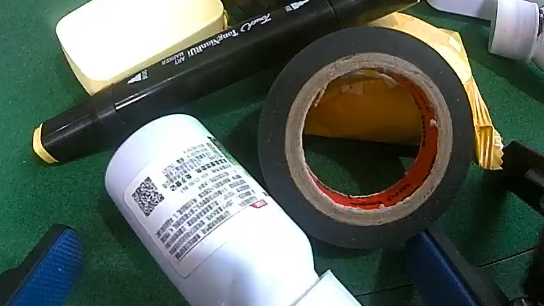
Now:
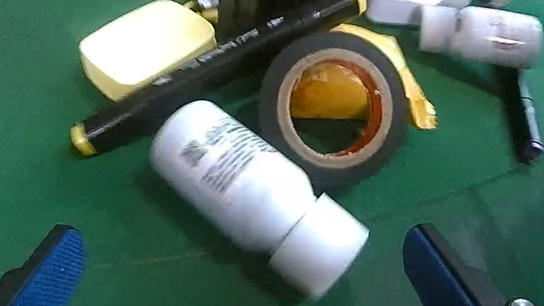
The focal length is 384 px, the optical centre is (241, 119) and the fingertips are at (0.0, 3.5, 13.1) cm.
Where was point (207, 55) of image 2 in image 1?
[199, 47]
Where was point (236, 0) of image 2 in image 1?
out of view
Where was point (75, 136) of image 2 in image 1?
[36, 140]
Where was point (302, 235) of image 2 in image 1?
out of view
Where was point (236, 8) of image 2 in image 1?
out of view
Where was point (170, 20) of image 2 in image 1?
out of view
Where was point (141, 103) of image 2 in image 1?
[107, 107]
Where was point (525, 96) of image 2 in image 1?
out of view
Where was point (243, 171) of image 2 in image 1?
[210, 234]
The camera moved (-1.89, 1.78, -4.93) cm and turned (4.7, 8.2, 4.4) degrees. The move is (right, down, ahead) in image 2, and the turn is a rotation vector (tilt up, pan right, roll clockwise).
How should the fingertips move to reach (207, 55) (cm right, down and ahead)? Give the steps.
Same point in image 1: (199, 47)
Lens distortion: small
Corrected for the turn = (199, 47) rotated by (-4.7, -8.2, -4.4) degrees = (139, 83)
Shift in x = 139 − 207 = -68 px
Pixels from centre = 139 − 241 = -102 px
Depth = (focal length × move right − pixels from centre × move ahead) / shift = (384 × (-1.89) − (-102) × (-4.93)) / (-68) = (-725.76 − 502.86) / (-68) = -1228.62 / (-68) = 18.1 cm
Right of the camera = (x − centre x) × depth / focal length = (207 − 241) × 18.1 / 384 = -1.6 cm
Down from the camera = (y − centre y) × depth / focal length = (55 − 119) × 18.1 / 384 = -3.0 cm
Offset = (right, down, depth) − fingertips = (-1.6, -3.0, 18.1) − (0.0, 3.5, 13.1) = (-1.6, -6.5, 5.0) cm
Between the fingers? no
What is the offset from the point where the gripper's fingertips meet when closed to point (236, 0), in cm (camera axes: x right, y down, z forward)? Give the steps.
Same point in image 1: out of view, so can't triangulate
Estimated depth ≈ 19.3 cm
Right of the camera ≈ -0.3 cm
Down from the camera ≈ -6.2 cm
Offset = (right, down, depth) − fingertips = (-0.3, -6.2, 19.3) − (0.0, 3.5, 13.1) = (-0.3, -9.7, 6.2) cm
Between the fingers? no
